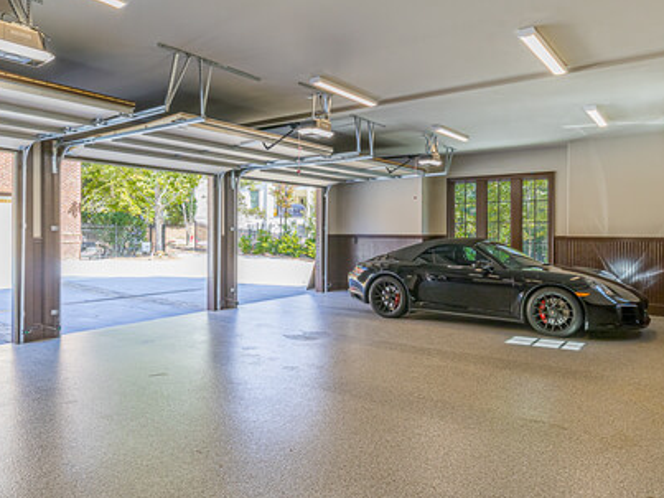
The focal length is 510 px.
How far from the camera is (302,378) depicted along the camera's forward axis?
451 centimetres

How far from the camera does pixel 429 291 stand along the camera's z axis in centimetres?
726

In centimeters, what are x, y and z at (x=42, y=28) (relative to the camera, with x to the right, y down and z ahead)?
(-238, -180, 407)

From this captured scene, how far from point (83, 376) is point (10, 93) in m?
2.48

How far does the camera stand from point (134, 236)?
61.7 feet

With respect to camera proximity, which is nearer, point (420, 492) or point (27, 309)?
point (420, 492)

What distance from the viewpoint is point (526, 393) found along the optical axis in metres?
4.14

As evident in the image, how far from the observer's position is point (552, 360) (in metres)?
5.19

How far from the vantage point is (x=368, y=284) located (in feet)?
25.8

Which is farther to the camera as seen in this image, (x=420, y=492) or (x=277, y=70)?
(x=277, y=70)

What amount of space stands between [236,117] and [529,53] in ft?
13.5

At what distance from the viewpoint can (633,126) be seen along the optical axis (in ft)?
26.1

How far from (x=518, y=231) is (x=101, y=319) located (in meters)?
7.78

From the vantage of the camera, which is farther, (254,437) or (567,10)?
(567,10)

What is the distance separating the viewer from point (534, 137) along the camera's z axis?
9020mm

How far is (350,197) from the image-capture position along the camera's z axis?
11590mm

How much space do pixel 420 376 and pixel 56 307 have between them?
456 centimetres

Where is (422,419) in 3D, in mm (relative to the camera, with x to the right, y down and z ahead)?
(607, 1147, 3542)

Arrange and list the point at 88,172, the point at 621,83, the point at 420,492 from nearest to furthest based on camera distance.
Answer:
1. the point at 420,492
2. the point at 621,83
3. the point at 88,172

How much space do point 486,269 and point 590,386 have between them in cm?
262

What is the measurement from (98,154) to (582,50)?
226 inches

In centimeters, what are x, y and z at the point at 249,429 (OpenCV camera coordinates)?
(-53, 116, 334)

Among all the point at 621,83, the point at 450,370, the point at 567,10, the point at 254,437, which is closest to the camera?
the point at 254,437
